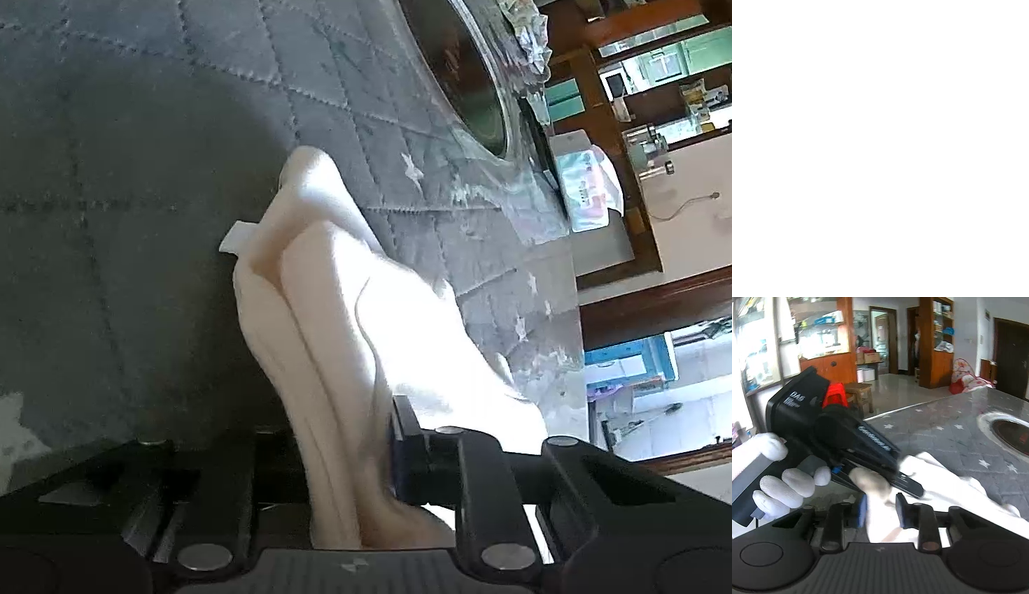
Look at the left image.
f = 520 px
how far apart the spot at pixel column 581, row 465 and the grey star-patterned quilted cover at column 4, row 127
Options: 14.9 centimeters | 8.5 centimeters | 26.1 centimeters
14.9 centimeters
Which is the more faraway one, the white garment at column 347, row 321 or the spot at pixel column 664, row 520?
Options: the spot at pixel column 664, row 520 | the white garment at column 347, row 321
the white garment at column 347, row 321
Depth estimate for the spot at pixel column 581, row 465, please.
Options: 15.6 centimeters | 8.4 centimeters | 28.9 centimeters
8.4 centimeters
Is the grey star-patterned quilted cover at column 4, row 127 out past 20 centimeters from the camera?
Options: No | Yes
No
